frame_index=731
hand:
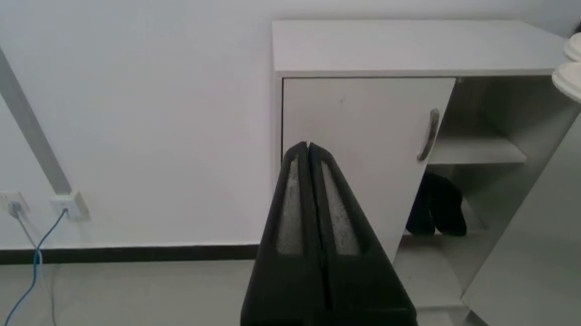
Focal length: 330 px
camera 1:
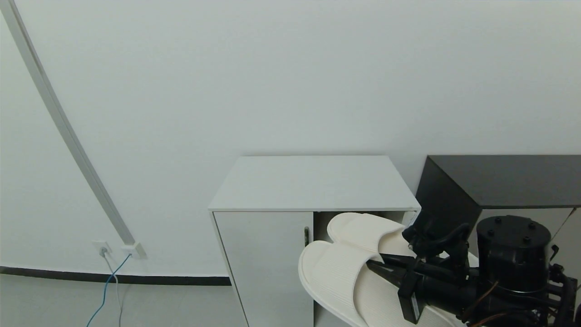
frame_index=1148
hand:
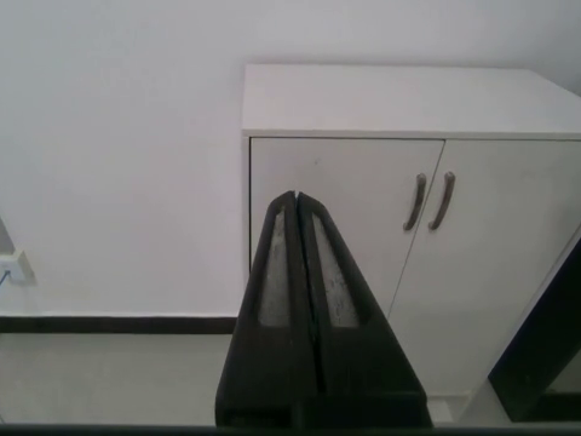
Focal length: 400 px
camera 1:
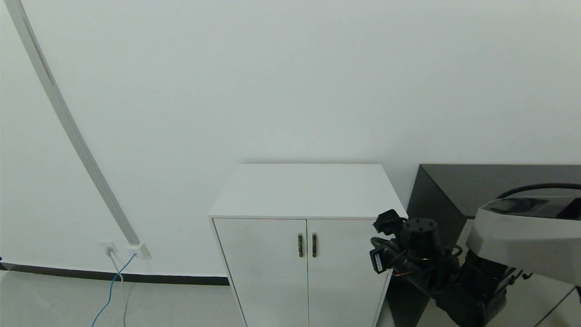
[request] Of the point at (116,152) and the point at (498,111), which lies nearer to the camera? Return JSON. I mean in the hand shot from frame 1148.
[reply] {"value": "point at (498,111)"}
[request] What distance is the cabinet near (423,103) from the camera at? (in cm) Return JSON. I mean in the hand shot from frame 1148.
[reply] {"value_cm": 51.5}
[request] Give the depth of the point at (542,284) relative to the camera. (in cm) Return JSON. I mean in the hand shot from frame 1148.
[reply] {"value_cm": 63.1}
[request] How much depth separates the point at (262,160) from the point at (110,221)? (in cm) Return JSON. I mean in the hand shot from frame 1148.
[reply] {"value_cm": 35.6}
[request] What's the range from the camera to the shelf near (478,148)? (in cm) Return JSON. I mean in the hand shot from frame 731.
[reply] {"value_cm": 62.0}
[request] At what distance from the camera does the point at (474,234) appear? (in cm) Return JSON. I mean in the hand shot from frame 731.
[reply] {"value_cm": 76.2}
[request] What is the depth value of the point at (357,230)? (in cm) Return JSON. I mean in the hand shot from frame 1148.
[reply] {"value_cm": 53.6}
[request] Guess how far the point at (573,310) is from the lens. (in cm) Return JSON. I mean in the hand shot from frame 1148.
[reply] {"value_cm": 73.0}
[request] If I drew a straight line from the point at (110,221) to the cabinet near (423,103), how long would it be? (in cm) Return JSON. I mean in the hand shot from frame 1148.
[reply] {"value_cm": 63.3}
